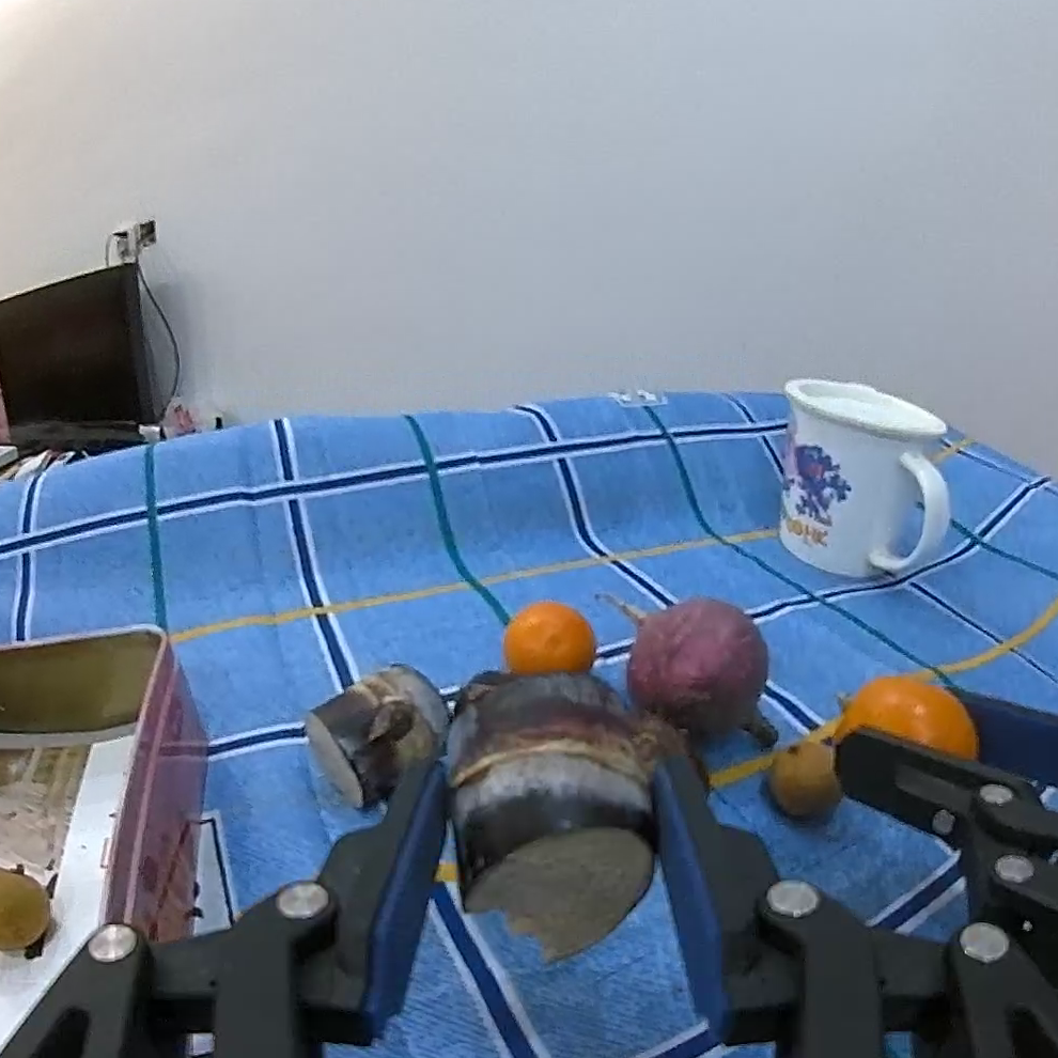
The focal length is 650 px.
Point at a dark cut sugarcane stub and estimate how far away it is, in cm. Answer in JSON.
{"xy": [553, 766], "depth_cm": 10.8}
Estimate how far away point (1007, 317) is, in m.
0.942
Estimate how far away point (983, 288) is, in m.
0.931
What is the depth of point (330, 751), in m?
0.190
